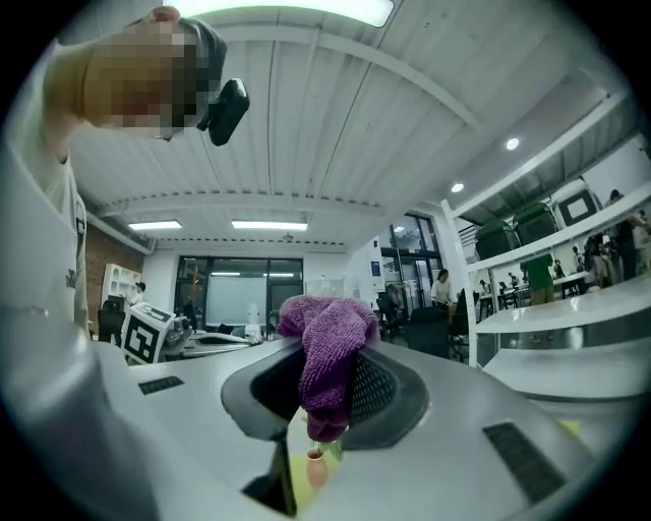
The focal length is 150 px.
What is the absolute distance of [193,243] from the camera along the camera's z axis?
3413 mm

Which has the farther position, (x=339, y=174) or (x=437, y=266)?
(x=437, y=266)

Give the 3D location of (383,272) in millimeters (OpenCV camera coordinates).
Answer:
(1832, 376, 4644)

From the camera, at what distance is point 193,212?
2.31 meters

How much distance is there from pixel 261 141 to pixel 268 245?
2.89m

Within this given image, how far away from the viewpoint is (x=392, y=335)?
11.878ft

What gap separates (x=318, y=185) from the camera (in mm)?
2080

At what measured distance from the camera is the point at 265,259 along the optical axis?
4.11 metres

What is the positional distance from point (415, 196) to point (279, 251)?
3.36 m

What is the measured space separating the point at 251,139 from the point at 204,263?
3.73 m

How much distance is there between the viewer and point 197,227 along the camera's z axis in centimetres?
282.9

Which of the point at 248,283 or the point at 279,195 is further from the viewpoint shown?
the point at 248,283

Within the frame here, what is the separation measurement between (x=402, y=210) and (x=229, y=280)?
4.29 meters

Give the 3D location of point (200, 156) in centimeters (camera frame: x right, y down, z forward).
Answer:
(-147.2, -123.0, 130.9)

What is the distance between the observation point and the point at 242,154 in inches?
56.55

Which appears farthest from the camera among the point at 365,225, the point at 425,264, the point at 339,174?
the point at 425,264

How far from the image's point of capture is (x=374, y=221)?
290.8 centimetres
